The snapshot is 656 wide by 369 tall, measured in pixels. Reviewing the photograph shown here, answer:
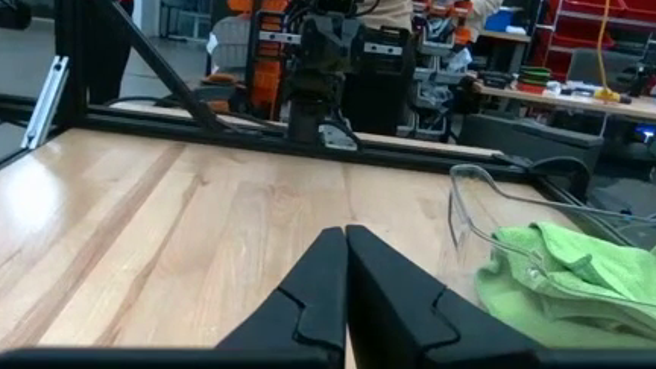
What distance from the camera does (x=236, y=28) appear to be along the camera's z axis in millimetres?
2795

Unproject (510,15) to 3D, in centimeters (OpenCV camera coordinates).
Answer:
(179.2, -166.4, 488.4)

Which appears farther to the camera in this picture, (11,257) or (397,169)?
(397,169)

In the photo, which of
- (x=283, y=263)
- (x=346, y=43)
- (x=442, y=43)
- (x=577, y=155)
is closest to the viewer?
(x=283, y=263)

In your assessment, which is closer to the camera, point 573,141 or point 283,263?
point 283,263

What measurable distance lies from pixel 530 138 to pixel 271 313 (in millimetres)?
2205

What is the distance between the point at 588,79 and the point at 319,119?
2.804 metres

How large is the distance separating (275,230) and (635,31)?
454.0 centimetres

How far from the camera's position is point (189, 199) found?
0.563 metres

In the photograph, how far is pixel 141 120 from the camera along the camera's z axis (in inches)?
30.17

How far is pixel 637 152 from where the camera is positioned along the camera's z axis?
3032 millimetres

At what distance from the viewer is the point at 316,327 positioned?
6.4cm

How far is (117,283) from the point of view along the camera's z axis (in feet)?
1.290

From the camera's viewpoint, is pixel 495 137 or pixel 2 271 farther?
pixel 495 137

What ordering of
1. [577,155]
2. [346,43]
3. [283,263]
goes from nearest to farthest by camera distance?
[283,263] < [346,43] < [577,155]

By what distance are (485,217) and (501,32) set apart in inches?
171.82

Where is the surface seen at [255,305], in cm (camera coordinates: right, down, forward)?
(-5.9, 9.8, 39.7)

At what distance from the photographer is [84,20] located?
680mm

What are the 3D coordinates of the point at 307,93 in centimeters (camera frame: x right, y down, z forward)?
(-3.2, -13.9, 74.1)

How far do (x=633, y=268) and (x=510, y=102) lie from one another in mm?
2292

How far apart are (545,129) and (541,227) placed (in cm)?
188.4

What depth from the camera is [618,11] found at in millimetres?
4189

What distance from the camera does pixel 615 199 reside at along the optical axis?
3281 mm
